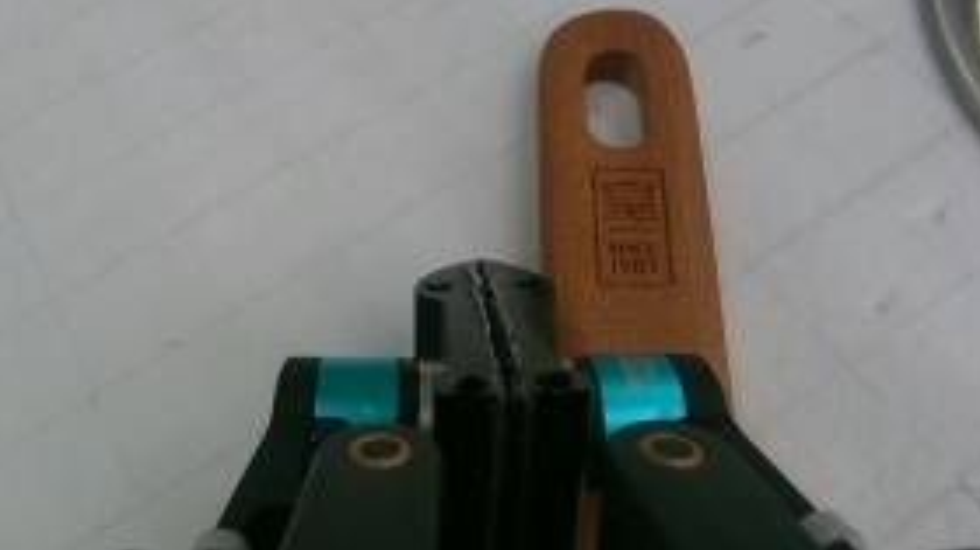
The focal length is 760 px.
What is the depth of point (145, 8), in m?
0.152
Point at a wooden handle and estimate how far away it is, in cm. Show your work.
Pixel: (624, 197)
Endpoints: (540, 214), (704, 194)
Size in the image = √((704 − 540)² + (214 − 194)²) = 165 px
Physical size ≈ 2.4 cm
Distance from the camera = focal length × physical size / size in the image = 760 × 2.4 / 165 = 11.1 cm
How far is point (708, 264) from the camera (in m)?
0.109
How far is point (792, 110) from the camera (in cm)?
12.8
